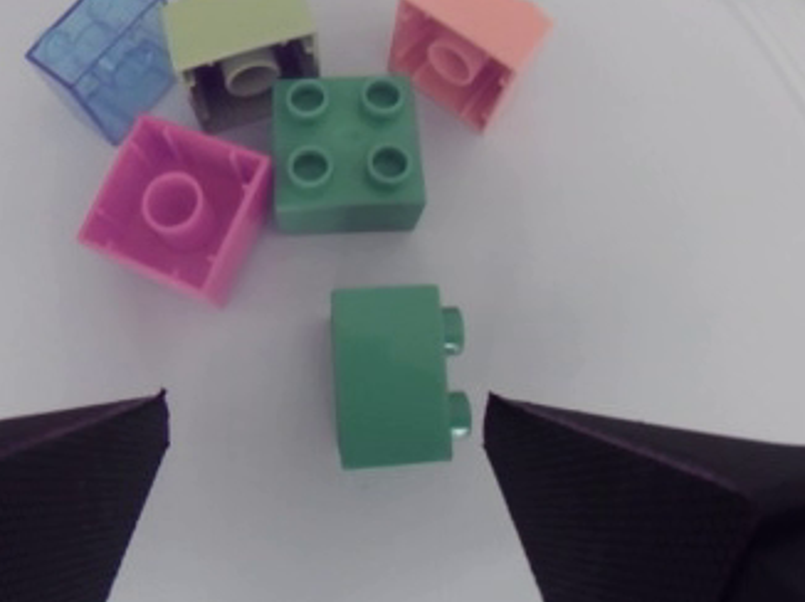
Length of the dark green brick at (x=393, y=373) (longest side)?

Around 3.1 centimeters.

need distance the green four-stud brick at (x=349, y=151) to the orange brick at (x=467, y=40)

Around 3.6 centimeters.

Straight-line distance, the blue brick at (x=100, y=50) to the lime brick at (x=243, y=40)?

Around 3.4 centimeters.

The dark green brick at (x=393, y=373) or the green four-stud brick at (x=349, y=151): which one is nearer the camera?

The dark green brick.

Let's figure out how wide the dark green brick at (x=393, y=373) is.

Around 2.0 centimeters.

